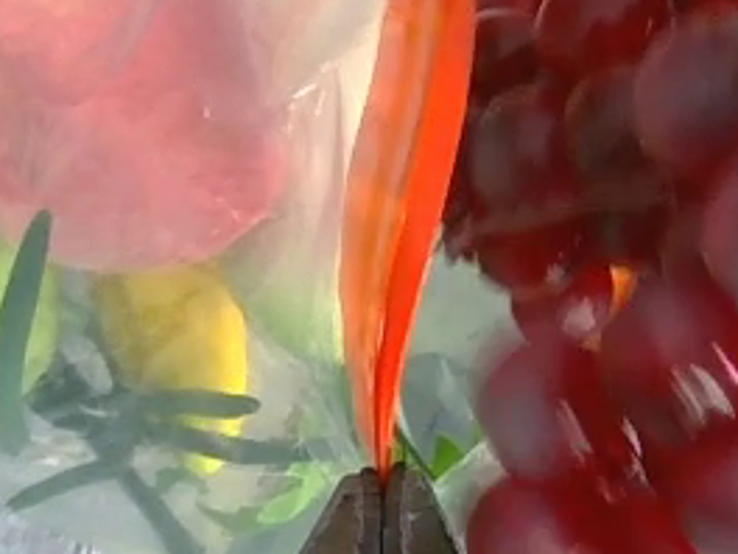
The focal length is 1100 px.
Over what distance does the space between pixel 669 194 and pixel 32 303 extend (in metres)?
0.124

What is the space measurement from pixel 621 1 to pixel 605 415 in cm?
6.3

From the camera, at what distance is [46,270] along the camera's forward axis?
8.14 inches

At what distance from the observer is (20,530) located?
378mm

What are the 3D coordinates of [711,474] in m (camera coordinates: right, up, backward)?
(0.043, -0.025, -0.134)

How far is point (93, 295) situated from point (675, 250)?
0.363 feet

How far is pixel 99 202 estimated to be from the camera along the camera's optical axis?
0.199 m

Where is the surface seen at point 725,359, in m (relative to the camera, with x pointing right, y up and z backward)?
(0.044, -0.010, -0.133)

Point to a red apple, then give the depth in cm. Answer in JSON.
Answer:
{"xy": [102, 74], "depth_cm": 19.6}

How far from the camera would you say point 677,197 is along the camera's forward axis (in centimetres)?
14.1

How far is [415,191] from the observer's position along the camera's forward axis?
0.145 meters

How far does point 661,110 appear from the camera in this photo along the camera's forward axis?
0.139m

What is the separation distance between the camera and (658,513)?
139 millimetres

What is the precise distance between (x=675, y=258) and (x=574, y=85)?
0.120 feet

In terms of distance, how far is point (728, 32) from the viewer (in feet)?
0.456
